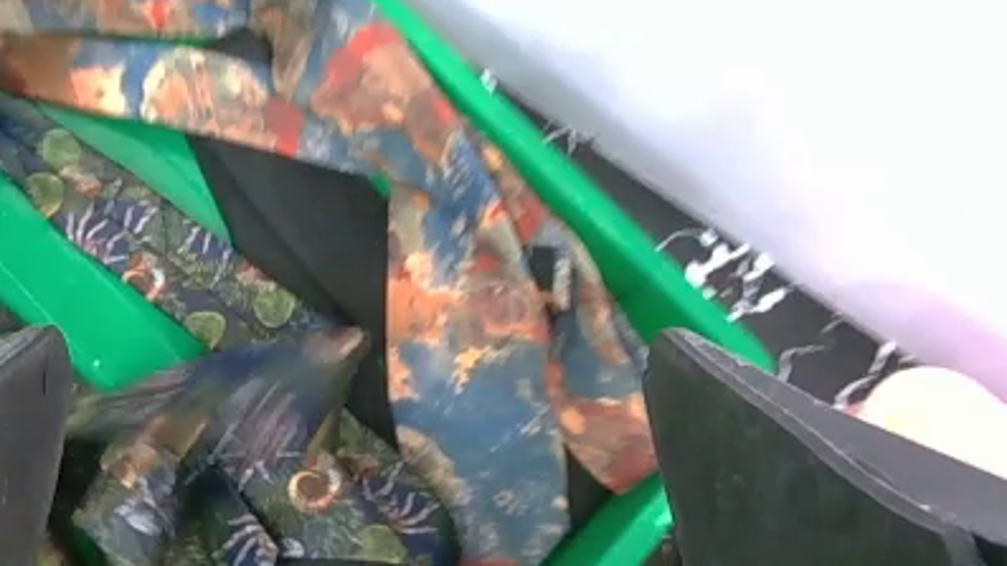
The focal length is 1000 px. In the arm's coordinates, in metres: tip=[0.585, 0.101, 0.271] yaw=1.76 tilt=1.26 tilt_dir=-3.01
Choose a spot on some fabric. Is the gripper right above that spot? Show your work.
Fabric: pixel (513, 369)
Where the gripper would land: (260, 502)
Offset right in the image ≈ 0.094 m
Offset up in the image ≈ 0.051 m
Image right, in the arm's axes = (cos(yaw), sin(yaw)) = (cos(1.76), sin(1.76)) = (-0.188, 0.982)
Image up, in the arm's axes = (-sin(yaw), cos(yaw)) = (-0.982, -0.188)
Move = offset right * image right + offset up * image up = 0.094 * (-0.188, 0.982) + 0.051 * (-0.982, -0.188) = (-0.068, 0.083) m
Target = tip + move = (0.585, 0.101) + (-0.068, 0.083) = (0.517, 0.184) m
Length of the move = sqrt((-0.068)^2 + 0.083^2) = 0.107 m
Lined up (within 0.02 m)? 0.107 >= 0.02, so no
